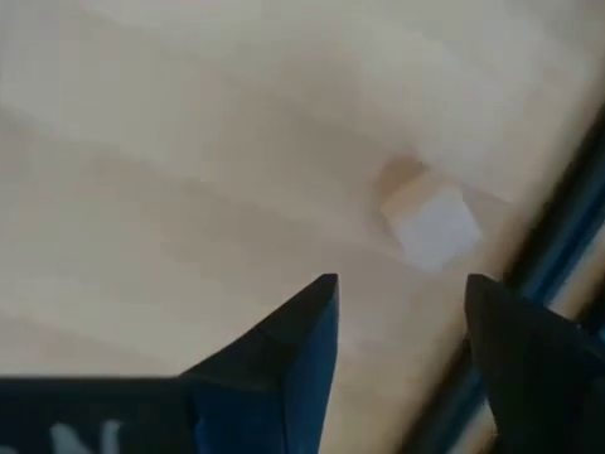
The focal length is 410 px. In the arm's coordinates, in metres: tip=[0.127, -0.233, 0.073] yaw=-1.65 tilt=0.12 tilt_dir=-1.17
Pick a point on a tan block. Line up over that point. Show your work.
Tan block: pixel (429, 221)
Spot straight below the gripper: (367, 216)
Gap right in the image ≈ 0.023 m
Gap up in the image ≈ 0.003 m
Image right, in the arm's axes = (cos(yaw), sin(yaw)) = (cos(-1.65), sin(-1.65)) = (-0.079, -0.997)
Image up, in the arm's axes = (-sin(yaw), cos(yaw)) = (0.997, -0.079)
Move = gap right × image right + gap up × image up = 0.023 × (-0.079, -0.997) + 0.003 × (0.997, -0.079) = (0.001, -0.023) m
Goal = tip + move = (0.127, -0.233) + (0.001, -0.023) = (0.128, -0.256) m
Length of the move = √(0.001² + (-0.023)²) = 0.023 m
Lined up already (within 0.02 m)? 0.023 ≥ 0.02, so no
